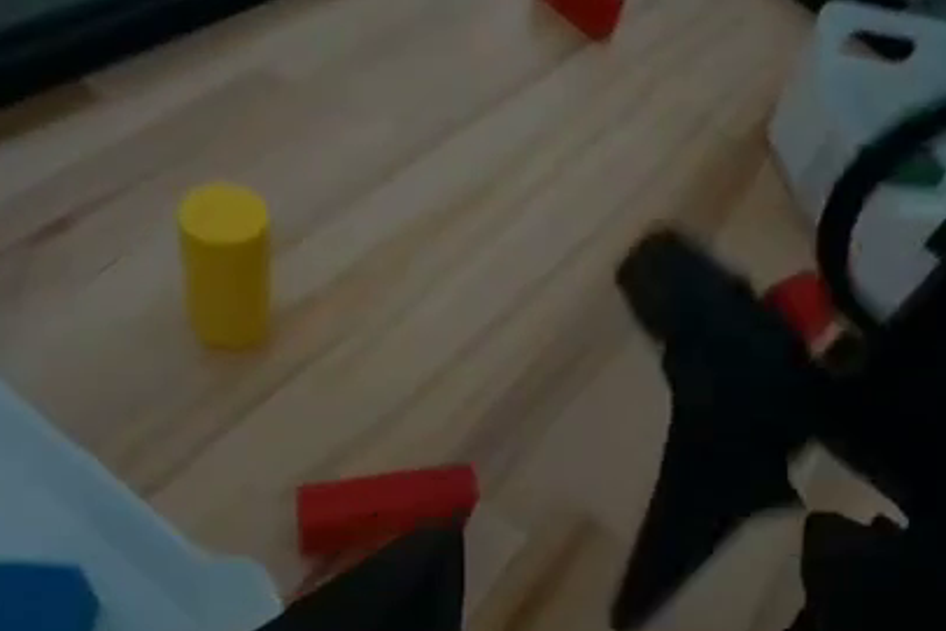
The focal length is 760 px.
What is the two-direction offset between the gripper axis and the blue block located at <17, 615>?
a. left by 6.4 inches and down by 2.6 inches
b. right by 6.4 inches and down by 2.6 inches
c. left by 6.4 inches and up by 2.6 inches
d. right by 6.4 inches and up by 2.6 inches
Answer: a. left by 6.4 inches and down by 2.6 inches
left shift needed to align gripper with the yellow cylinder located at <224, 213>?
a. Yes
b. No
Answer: a. Yes
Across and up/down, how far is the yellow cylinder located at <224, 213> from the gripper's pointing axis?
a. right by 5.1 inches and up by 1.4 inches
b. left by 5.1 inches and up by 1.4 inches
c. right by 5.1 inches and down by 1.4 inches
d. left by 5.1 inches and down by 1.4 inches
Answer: b. left by 5.1 inches and up by 1.4 inches
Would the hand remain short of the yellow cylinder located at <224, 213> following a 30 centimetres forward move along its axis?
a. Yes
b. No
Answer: b. No
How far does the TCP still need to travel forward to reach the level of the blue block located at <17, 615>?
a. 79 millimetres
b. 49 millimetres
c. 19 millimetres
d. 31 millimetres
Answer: a. 79 millimetres
